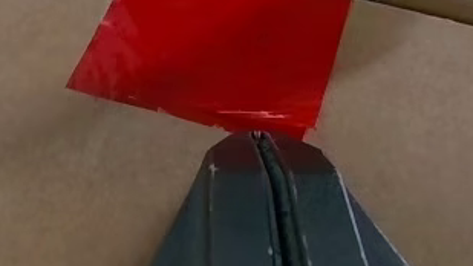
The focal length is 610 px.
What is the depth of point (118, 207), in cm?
9.7
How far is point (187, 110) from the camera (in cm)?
10.9
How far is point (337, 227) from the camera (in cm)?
6.7
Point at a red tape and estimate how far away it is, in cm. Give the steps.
Position in the image: (212, 45)
Edges: (106, 15), (330, 73)
Apparent span = √((330 − 106)² + (73 − 15)²) = 231 px
Real span ≈ 4.6 cm
Depth = focal length × real span ÷ apparent span = 610 × 4.6 ÷ 231 = 12.1 cm
